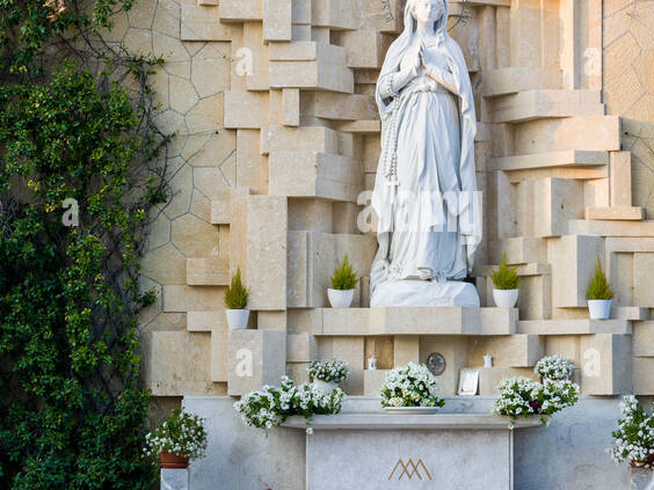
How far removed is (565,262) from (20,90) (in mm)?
5087

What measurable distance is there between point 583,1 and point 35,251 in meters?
5.44

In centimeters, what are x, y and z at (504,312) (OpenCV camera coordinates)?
(161, 61, 1429)

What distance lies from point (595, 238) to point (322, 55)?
9.78 feet

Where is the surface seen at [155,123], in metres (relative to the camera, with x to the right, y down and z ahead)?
(-1.55, -1.10, 14.57)

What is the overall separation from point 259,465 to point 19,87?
395cm

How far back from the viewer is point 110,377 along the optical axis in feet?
47.0

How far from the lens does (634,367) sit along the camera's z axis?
14.2m

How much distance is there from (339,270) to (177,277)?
4.79 ft

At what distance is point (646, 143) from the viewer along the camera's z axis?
47.2 ft

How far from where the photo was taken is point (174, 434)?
13522 mm

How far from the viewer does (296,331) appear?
47.3ft

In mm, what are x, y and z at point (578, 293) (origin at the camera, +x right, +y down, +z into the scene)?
(2248, 436, 14162)

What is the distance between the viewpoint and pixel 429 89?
46.6 ft

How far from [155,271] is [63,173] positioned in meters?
1.20

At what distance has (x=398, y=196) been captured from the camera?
561 inches

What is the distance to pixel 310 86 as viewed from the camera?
1446cm

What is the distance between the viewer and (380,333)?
14158 millimetres
